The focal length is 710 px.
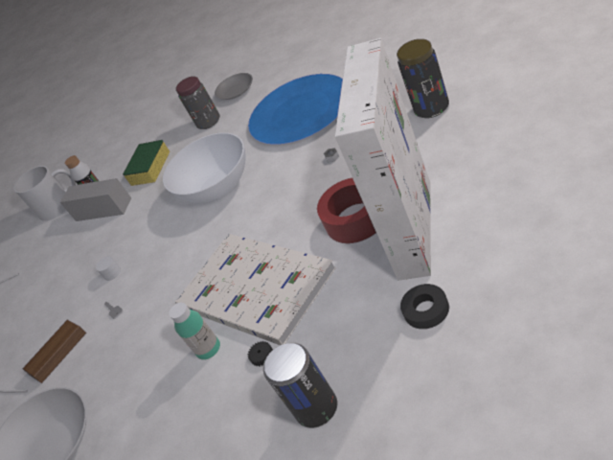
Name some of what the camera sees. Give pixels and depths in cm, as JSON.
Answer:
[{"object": "bowl", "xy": [234, 86], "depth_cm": 173.5}, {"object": "book", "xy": [257, 287], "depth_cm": 119.8}, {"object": "sponge", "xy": [147, 163], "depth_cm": 157.0}]

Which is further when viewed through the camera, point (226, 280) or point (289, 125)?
point (289, 125)

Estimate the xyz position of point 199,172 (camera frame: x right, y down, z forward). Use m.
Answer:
(-0.228, -0.122, 1.510)

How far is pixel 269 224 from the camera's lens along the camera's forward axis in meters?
1.332

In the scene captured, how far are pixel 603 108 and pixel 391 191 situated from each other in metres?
0.484

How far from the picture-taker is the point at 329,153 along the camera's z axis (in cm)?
140.5

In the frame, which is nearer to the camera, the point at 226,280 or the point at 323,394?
the point at 323,394

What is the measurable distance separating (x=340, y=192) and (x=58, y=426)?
61.8 centimetres

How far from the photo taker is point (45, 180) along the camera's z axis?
158.3cm

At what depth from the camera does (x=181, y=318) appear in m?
1.095

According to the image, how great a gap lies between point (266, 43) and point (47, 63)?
876 mm

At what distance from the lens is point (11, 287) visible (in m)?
1.499

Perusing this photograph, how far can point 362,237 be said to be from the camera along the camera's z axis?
1206 mm

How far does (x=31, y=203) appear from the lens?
5.238ft

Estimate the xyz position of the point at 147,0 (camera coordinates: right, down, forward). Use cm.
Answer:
(-53.3, -76.7, 236.3)

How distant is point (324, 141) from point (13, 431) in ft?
2.574

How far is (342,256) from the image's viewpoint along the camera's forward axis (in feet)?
3.949
